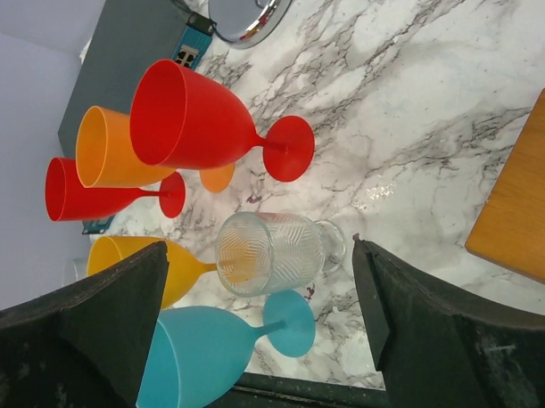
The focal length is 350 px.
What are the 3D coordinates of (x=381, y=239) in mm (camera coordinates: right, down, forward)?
(100, 32, 321)

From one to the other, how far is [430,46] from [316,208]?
18.2 cm

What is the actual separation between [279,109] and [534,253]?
291mm

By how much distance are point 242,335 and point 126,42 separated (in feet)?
1.750

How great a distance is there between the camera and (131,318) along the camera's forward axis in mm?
111

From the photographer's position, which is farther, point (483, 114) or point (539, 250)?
point (483, 114)

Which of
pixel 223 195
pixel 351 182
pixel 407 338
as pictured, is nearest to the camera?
pixel 407 338

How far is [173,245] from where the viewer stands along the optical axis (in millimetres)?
364

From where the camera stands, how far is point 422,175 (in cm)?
29.7

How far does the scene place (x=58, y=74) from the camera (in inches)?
33.99

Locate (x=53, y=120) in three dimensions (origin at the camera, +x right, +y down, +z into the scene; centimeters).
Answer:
(-52.3, -19.9, 83.0)

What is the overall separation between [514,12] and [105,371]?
1.102ft

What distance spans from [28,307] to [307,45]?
0.377 metres

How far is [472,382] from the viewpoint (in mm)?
63

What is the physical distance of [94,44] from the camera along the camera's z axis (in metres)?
0.687

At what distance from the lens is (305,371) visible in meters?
0.373

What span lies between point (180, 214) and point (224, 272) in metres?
0.270

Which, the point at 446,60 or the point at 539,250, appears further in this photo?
the point at 446,60

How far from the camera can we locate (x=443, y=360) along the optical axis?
7.3cm

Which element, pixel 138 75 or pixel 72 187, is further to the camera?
pixel 138 75

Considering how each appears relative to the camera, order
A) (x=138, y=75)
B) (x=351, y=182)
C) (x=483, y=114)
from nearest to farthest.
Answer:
(x=483, y=114)
(x=351, y=182)
(x=138, y=75)

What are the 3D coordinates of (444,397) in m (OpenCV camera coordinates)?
(0.037, 0.041, 0.073)

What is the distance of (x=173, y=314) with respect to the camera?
276mm
